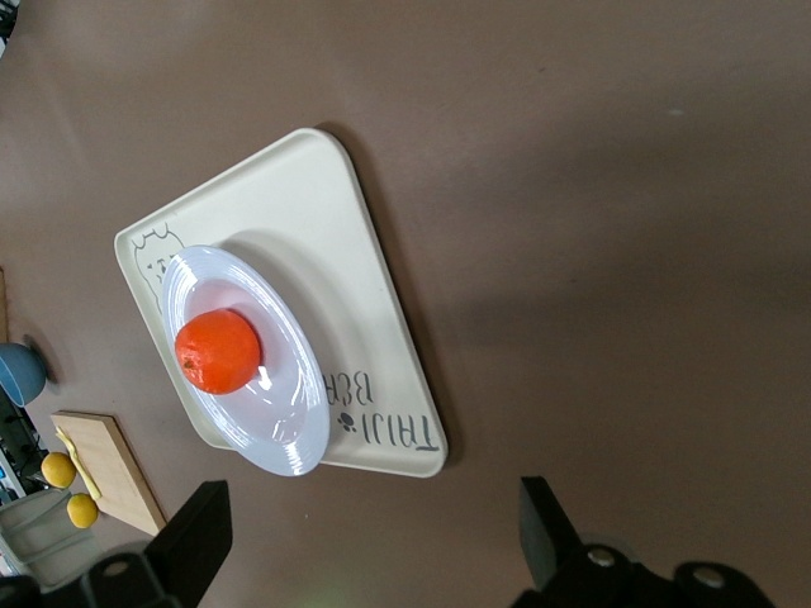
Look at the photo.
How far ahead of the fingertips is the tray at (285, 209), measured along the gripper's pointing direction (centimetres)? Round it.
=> about 22 centimetres
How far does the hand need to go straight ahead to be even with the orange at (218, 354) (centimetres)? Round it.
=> about 25 centimetres
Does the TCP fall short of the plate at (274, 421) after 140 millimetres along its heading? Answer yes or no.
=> yes
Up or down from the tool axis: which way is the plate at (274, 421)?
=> down
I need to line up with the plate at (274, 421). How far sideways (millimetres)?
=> 121 millimetres to the left
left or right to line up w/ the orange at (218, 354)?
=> left
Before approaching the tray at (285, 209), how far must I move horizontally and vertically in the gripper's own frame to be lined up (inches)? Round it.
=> 3 inches to the left, then 4 inches up
